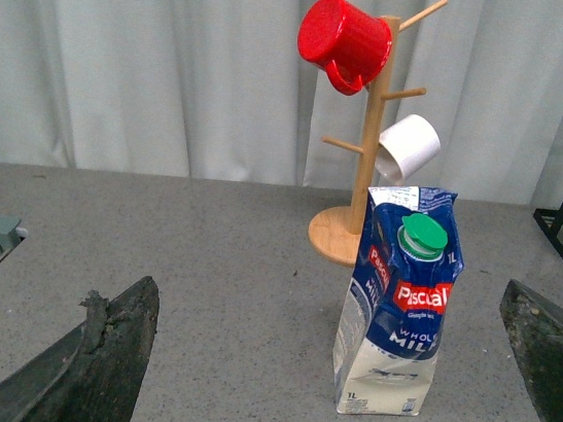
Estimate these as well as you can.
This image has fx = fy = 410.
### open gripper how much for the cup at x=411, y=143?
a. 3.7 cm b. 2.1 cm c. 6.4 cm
c

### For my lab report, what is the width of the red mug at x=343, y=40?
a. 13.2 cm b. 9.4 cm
b

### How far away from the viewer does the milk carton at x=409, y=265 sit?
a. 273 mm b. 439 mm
a

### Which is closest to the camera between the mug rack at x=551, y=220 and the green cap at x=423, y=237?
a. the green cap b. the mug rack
a

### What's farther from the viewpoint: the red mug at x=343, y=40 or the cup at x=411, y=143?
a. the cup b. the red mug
a

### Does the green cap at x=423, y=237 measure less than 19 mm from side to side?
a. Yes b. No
b

